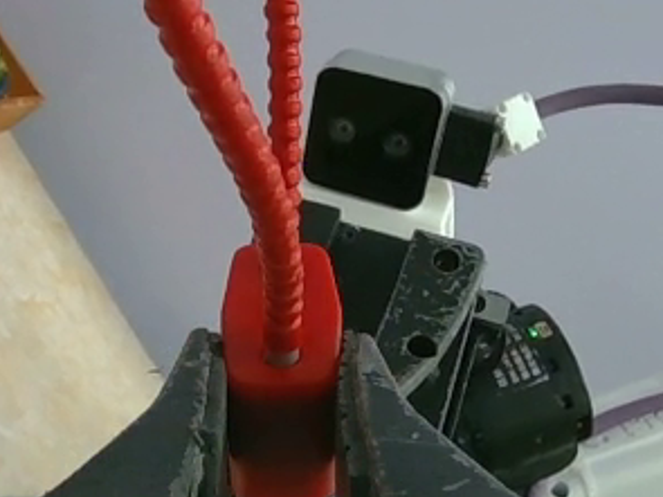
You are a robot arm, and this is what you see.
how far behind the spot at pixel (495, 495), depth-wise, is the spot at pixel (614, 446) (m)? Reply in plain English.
Depth difference is 0.298 metres.
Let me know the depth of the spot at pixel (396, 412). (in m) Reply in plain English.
That's 0.105 metres.
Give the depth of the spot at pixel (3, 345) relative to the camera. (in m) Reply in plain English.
Roughly 0.559 metres from the viewpoint.
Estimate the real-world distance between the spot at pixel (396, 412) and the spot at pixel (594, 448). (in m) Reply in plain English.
0.299 metres or so.
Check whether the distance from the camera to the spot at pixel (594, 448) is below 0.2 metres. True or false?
false
